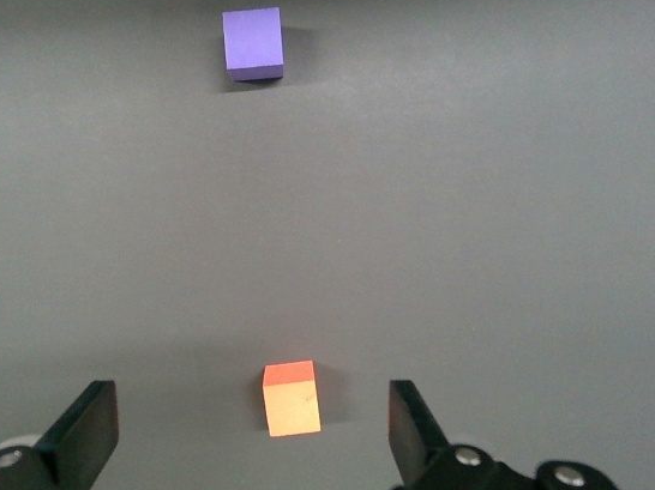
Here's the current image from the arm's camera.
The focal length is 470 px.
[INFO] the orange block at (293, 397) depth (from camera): 21 inches
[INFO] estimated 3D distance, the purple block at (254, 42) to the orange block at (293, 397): 16 inches
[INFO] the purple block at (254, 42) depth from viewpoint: 20 inches
